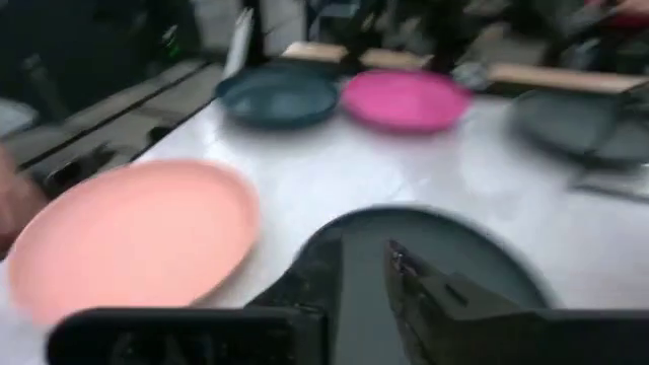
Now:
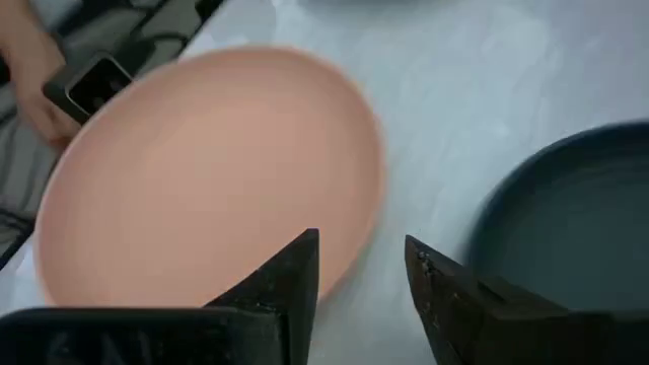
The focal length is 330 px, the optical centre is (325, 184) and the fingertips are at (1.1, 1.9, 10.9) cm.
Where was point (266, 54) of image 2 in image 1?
[189, 165]
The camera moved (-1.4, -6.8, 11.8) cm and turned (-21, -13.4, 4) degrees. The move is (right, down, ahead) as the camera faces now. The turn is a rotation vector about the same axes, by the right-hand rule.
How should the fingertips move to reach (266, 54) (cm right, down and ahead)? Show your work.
Match in image 1: (189, 165)
Lens distortion: small
Without the rotation = (189, 165) rotated by (21, 13.4, -4) degrees = (261, 48)
Disparity in y = 48 - 54 = -6 px, too small to triangulate
Depth: about 23.1 cm
Right of the camera = (x - centre x) * depth / focal length = (266 - 325) * 23.1 / 330 = -4.1 cm
Down from the camera = (y - centre y) * depth / focal length = (54 - 184) * 23.1 / 330 = -9.1 cm
From the fingertips = (right, down, depth) - fingertips = (-4.1, -9.1, 23.1) - (1.1, 1.9, 10.9) = (-5.2, -11.0, 12.2) cm
Would the fingertips close on that exact spot? no
